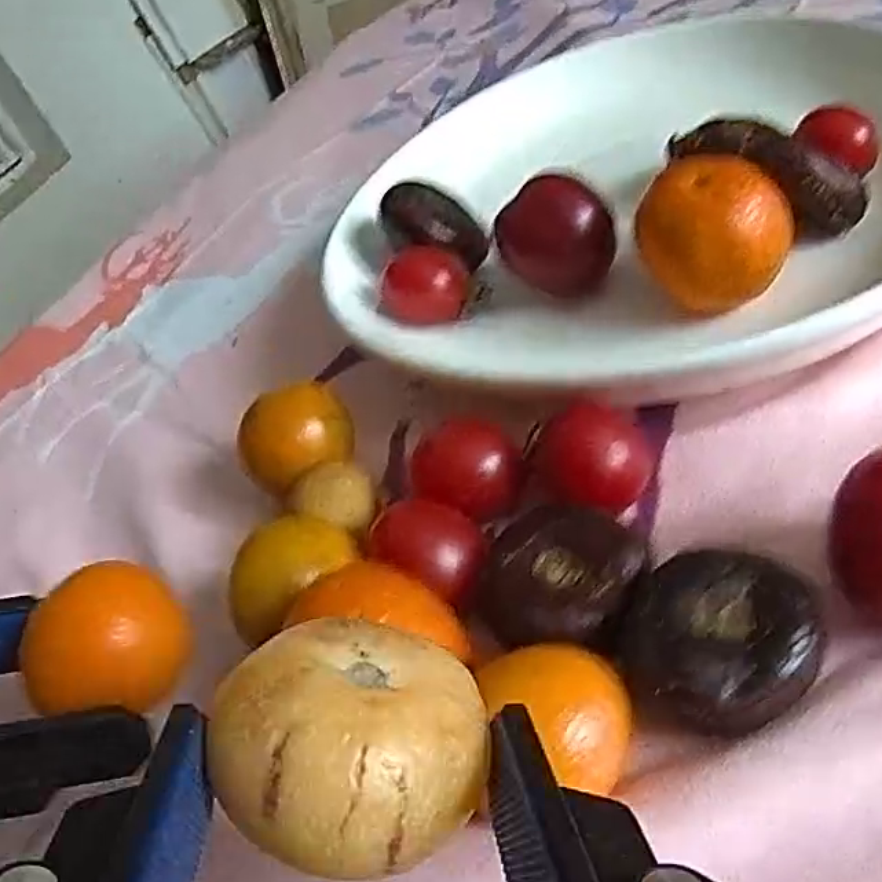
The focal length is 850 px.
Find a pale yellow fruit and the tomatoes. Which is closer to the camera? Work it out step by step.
Pale yellow fruit: at (347, 747), depth ~ 10.7 cm
Tomatoes: at (465, 468), depth ~ 22.0 cm
Compare the depths: 10.7 < 22.0
Closer to the camera: pale yellow fruit
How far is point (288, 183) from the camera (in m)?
0.483
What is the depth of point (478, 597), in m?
0.199
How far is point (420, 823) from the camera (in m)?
0.108
